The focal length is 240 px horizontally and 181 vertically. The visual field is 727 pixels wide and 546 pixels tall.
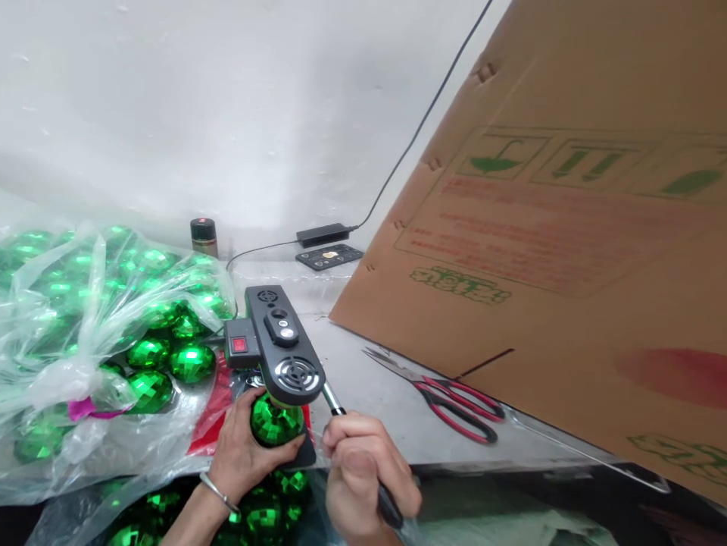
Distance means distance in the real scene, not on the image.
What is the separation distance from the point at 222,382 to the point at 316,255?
384mm

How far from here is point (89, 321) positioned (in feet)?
0.617

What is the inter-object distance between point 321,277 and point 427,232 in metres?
0.212

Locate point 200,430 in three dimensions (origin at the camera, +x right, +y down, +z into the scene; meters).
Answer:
(-0.204, 0.290, 0.265)

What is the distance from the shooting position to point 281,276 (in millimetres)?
466

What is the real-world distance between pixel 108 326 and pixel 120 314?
25 millimetres

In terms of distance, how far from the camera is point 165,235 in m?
0.533

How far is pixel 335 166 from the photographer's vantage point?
2.093 ft

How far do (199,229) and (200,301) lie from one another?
272 millimetres

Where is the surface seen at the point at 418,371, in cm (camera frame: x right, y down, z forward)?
(8.9, 23.7, 52.3)

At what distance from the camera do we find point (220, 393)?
1.017 feet

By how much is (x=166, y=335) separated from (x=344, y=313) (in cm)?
34.8

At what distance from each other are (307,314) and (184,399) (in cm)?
32.6

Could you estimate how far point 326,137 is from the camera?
1.897 ft

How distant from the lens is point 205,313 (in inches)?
12.02

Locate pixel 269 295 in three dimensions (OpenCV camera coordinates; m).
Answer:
(-0.102, 0.035, 0.267)

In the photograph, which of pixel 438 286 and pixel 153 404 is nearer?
pixel 153 404

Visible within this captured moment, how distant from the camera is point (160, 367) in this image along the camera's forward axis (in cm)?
29.0

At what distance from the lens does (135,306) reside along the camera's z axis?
0.797 ft
